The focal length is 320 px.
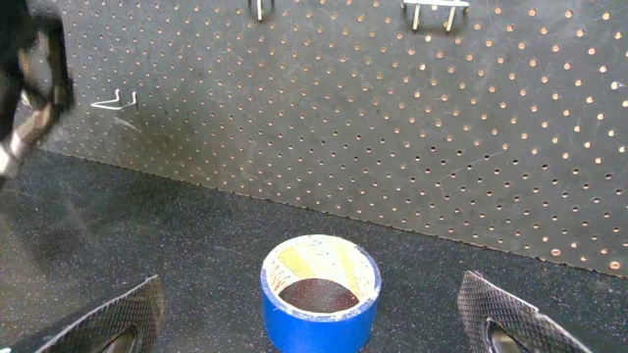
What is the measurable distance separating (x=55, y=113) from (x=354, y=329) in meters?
0.282

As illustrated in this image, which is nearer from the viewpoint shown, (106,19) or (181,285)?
(181,285)

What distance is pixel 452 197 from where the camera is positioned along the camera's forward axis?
0.344 m

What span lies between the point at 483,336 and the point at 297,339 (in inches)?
6.38

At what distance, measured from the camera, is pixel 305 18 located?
1.041 ft

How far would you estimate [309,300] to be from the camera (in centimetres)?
28.6

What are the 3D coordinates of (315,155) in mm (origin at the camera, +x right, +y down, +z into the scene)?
(4, -28, 374)

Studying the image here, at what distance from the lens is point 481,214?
0.342 meters

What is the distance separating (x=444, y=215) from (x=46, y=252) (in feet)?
1.375

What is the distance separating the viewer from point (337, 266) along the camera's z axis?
29.3 centimetres

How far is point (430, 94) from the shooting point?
1.019 feet

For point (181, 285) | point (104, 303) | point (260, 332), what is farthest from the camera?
point (181, 285)

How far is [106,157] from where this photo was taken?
0.480m

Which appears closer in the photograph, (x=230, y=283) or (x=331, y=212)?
(x=230, y=283)

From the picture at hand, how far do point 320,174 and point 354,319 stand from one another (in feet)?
0.645

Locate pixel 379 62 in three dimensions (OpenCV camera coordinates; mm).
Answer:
(65, -115, 313)

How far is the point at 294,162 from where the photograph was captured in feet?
1.267

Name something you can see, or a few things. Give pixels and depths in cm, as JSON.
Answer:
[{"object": "blue tape roll", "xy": [319, 288], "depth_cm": 29.8}]
